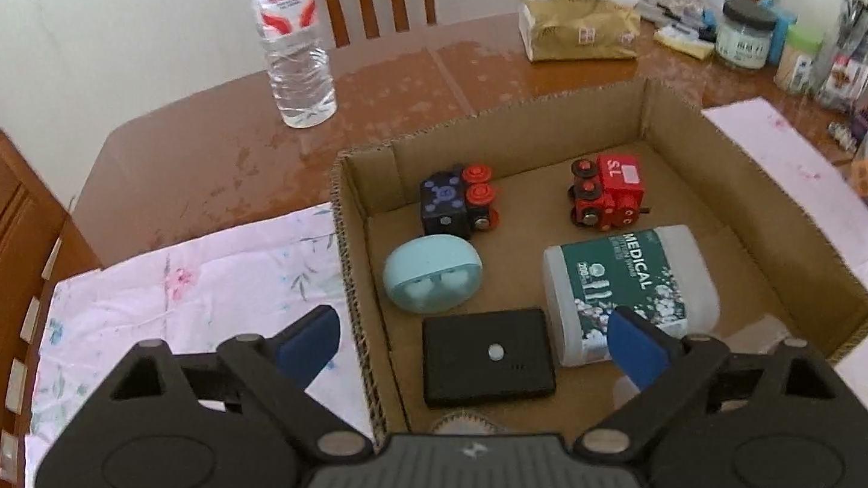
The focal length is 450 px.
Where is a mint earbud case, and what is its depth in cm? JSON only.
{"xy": [431, 274], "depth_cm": 25.2}
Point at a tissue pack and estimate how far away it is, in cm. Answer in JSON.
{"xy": [578, 26], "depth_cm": 45.5}
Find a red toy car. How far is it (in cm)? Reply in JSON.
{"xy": [609, 192], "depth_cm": 28.4}
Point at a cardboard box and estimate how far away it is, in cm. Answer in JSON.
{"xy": [756, 197], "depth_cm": 24.7}
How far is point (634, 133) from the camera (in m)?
0.356
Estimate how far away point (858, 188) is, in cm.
30.8
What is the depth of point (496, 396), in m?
0.211
